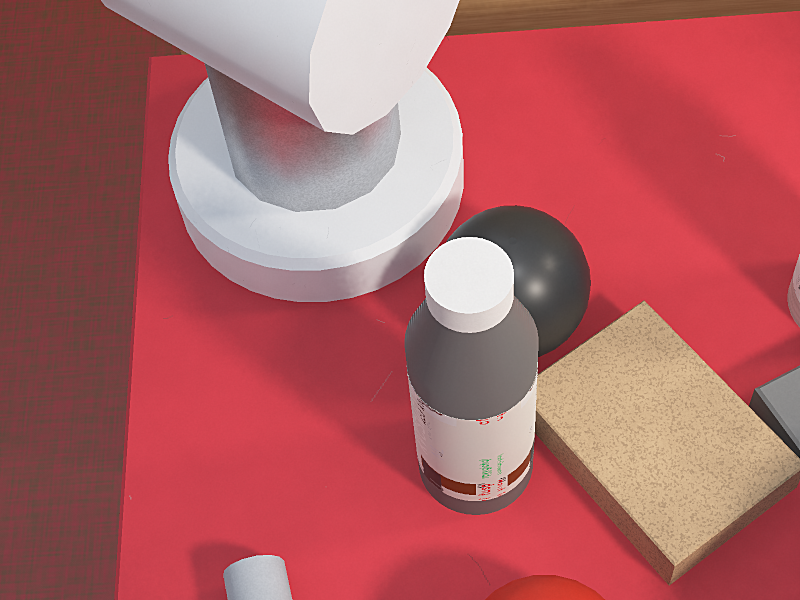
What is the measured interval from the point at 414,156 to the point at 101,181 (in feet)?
3.638

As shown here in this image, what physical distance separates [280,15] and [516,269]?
0.148 metres

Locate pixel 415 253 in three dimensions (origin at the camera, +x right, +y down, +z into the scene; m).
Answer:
(0.007, -0.021, 0.648)

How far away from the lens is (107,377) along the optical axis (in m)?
1.562

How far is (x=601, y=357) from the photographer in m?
0.605

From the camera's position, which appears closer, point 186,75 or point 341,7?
point 341,7

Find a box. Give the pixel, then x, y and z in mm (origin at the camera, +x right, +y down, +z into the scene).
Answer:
(660, 441), at (106, 57, 584)

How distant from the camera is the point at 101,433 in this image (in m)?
1.528

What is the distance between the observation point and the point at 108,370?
1566mm

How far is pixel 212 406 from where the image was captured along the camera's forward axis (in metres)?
0.631

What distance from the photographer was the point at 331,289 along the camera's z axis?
64.2cm

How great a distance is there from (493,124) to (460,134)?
4.6 centimetres

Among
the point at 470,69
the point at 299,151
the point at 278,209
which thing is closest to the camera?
the point at 299,151

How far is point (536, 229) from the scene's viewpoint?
1.941 feet

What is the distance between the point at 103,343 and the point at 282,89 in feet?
3.630

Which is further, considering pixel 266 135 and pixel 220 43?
pixel 266 135

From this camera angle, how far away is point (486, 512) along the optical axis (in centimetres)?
59.6

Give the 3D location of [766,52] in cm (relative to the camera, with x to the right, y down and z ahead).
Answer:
(18.2, -12.3, 71.4)
